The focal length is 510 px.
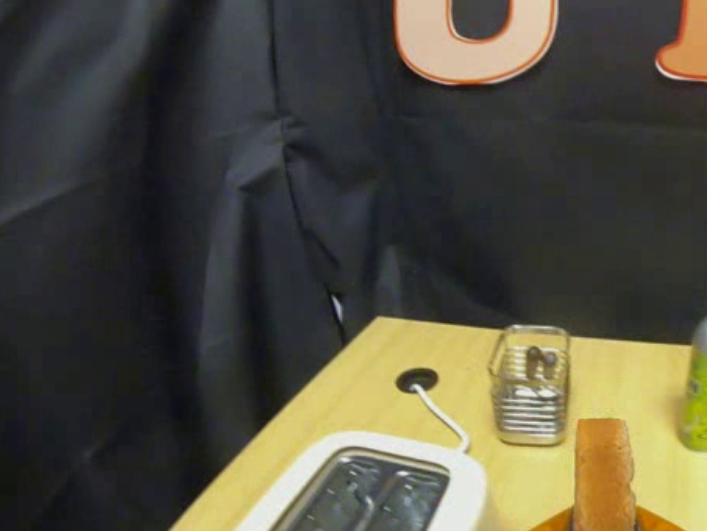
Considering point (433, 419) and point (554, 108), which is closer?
point (433, 419)

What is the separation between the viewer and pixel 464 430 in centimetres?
51.4

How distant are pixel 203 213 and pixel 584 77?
0.639m

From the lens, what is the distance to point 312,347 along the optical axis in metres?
1.043

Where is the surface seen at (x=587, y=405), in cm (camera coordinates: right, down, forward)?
(25.0, 18.0, 50.2)

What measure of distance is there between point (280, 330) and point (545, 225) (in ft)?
1.797

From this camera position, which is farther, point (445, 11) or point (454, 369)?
point (445, 11)

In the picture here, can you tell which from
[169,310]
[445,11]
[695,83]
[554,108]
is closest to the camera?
[695,83]

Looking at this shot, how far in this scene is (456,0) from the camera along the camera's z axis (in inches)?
26.80

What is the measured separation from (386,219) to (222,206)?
1.056ft

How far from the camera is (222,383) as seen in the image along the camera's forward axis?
90.6 cm

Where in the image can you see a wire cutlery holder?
(529, 384)

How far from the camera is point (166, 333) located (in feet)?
2.722

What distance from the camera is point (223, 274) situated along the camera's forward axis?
35.04 inches

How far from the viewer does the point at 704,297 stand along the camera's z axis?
0.600 metres

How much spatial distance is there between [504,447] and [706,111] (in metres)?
0.532

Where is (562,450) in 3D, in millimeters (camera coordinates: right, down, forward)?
(194, 212, 444)

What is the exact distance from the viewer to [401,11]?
2.459 ft
